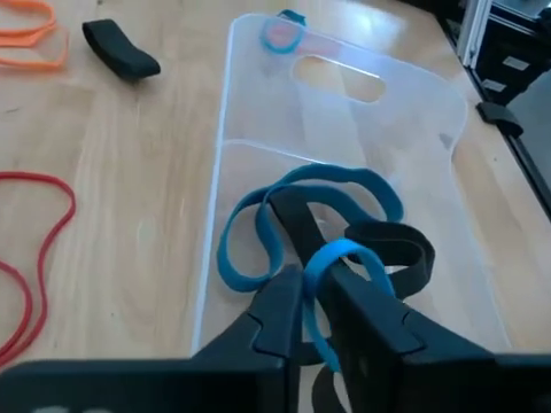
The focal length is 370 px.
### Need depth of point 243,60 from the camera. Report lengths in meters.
About 0.295m.

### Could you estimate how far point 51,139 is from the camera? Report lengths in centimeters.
About 19.8cm.

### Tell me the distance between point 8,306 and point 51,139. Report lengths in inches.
About 3.6in.

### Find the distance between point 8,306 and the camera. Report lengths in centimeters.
About 15.0cm.

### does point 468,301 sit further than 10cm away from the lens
Yes.

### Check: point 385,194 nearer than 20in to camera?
Yes.

